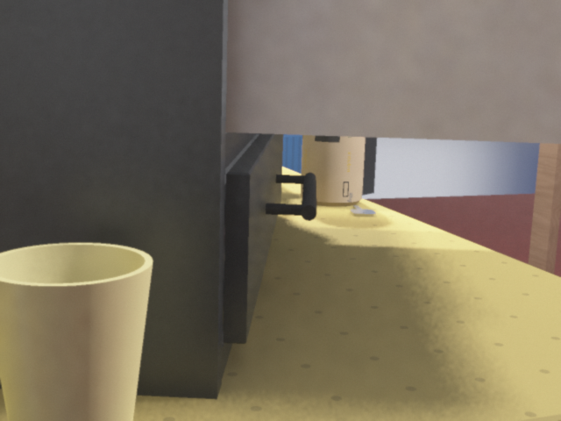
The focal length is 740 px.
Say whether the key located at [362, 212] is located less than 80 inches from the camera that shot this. yes
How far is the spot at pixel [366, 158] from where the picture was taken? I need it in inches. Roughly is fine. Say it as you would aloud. two hundred twenty-nine inches
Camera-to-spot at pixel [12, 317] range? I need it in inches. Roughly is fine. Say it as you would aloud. eleven inches
